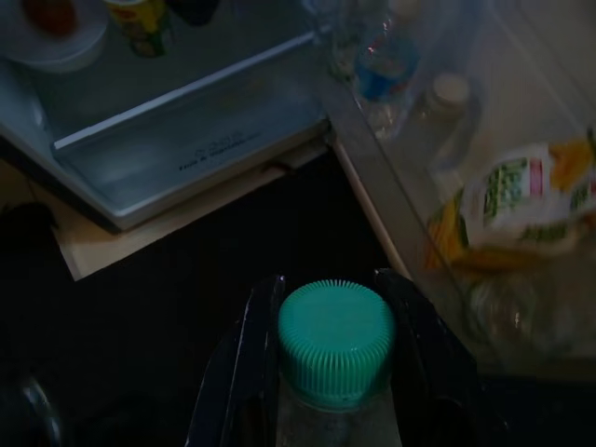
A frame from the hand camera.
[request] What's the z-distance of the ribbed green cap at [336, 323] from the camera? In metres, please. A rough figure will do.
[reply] 0.09m
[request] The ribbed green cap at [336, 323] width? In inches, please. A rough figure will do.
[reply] 1in
